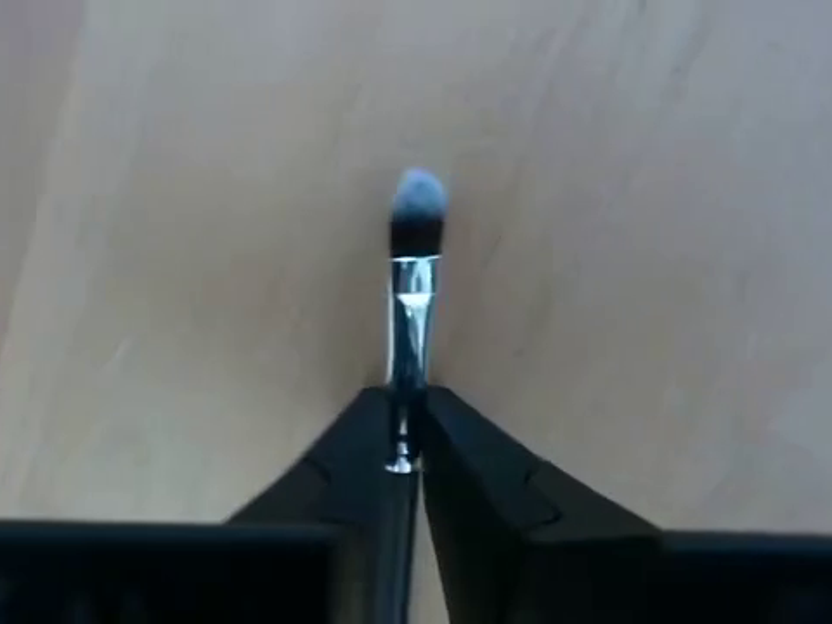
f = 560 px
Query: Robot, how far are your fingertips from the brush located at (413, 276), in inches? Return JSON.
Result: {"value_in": 1.3}
